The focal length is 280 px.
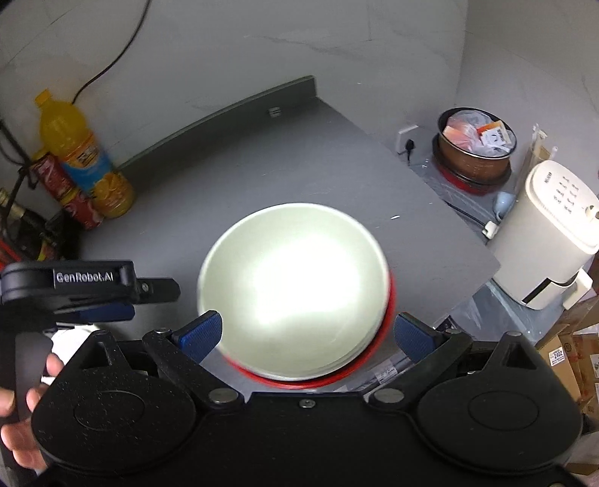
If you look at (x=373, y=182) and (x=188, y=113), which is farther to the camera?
(x=188, y=113)

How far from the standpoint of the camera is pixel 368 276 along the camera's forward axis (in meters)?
0.223

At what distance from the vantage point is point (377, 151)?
1.372 ft

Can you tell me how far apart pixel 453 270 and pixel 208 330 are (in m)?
0.284

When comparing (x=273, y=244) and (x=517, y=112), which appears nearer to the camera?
(x=273, y=244)

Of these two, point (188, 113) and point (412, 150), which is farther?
point (412, 150)

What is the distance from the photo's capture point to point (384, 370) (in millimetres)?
255

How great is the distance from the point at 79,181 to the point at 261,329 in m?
0.392

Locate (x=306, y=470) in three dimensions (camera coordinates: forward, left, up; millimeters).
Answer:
(36, -1, -38)

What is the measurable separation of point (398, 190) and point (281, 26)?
1.212 feet

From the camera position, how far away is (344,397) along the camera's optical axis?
0.057 metres

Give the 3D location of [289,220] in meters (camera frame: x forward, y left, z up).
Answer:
(0.250, 0.009, 0.021)

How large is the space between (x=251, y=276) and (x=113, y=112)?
0.410 m

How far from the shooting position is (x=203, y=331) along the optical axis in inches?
4.25

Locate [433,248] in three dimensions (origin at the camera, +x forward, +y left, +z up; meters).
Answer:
(0.313, -0.162, -0.006)

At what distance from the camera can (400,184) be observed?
37.3 cm

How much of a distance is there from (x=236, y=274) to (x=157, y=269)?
0.632ft

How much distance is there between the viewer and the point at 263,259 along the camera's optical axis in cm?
25.6

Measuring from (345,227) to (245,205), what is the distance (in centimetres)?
20.6

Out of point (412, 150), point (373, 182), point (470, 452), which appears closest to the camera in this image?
point (470, 452)

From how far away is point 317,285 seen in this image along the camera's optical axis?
0.860ft

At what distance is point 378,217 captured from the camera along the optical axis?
35.0 centimetres

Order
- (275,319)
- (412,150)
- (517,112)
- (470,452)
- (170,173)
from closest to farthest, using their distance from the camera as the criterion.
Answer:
(470,452) < (275,319) < (170,173) < (517,112) < (412,150)
